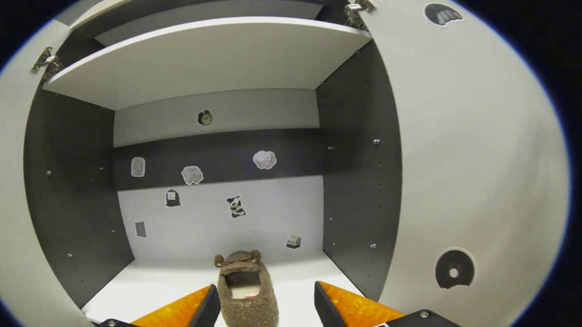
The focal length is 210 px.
What distance separates the spot at (228, 122) from the camera?
(A) 44.1 cm
(B) 75.1 cm
A
What distance separates the spot at (339, 43) from the camera?
(A) 26.2 cm
(B) 16.4 cm
A
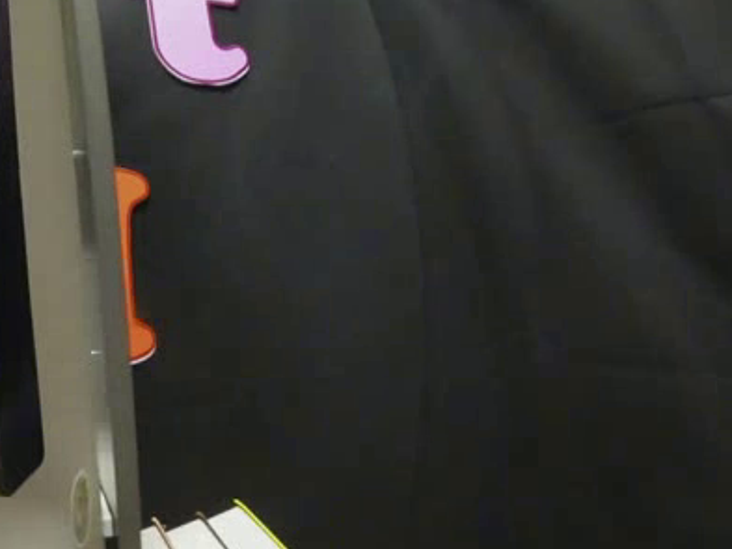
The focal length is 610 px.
What distance separates the spot at (520, 257) from the camera?
(A) 104.6 cm
(B) 52.3 cm
A
What distance separates the spot at (522, 425) from the camera?
(A) 101.6 cm
(B) 48.1 cm
(C) 22.8 cm
A
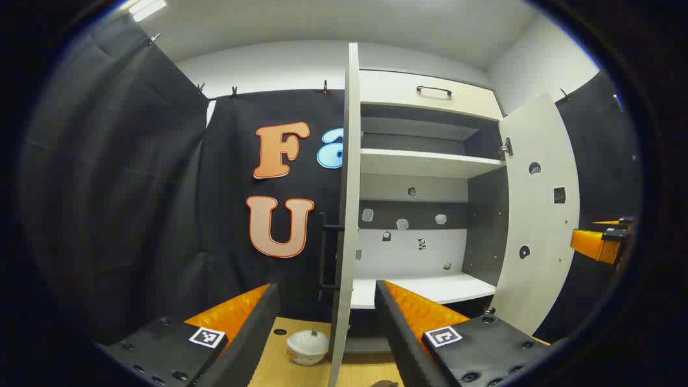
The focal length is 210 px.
What distance separates the spot at (287, 98) from the camera?
(A) 49.5 cm
(B) 105.8 cm
B
What distance separates the spot at (236, 107) from the camera?
(A) 172.1 cm
(B) 104.5 cm
(C) 283.3 cm
(D) 63.5 cm
B
